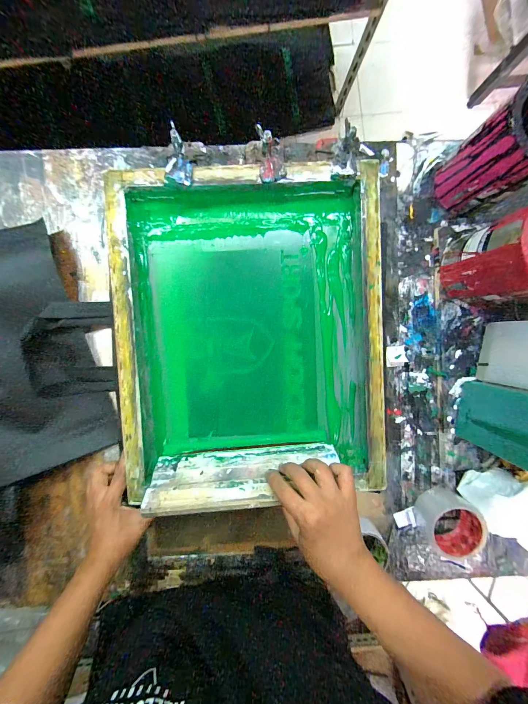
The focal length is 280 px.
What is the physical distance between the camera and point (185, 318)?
1.534 ft

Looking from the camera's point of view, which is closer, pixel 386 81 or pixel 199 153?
pixel 199 153

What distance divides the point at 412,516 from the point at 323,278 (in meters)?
0.431

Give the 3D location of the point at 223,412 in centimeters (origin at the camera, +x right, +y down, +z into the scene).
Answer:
(-6.9, 10.3, 47.5)

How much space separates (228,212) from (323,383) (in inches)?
12.47

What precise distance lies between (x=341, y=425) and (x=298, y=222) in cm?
34.5

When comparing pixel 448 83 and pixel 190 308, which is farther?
pixel 448 83

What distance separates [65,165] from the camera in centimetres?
45.1

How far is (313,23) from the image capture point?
0.825 m

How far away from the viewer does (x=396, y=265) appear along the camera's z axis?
0.464m

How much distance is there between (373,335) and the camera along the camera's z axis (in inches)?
16.94

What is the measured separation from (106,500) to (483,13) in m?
2.120

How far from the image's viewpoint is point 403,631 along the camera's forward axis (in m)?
0.301

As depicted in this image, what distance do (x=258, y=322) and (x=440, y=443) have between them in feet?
1.207

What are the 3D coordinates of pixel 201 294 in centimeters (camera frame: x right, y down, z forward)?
(-10.4, -9.6, 46.7)

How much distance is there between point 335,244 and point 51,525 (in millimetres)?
669

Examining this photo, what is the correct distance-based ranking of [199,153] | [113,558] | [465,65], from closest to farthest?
[113,558] → [199,153] → [465,65]

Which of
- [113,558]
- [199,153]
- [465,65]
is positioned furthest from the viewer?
[465,65]

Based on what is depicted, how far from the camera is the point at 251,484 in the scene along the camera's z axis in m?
0.378

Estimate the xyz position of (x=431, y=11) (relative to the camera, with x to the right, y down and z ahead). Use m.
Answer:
(0.670, -1.362, 1.122)

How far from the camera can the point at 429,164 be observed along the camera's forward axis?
1.489 ft

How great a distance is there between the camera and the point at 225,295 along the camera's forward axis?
1.533 feet

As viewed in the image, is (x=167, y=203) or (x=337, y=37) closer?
(x=167, y=203)
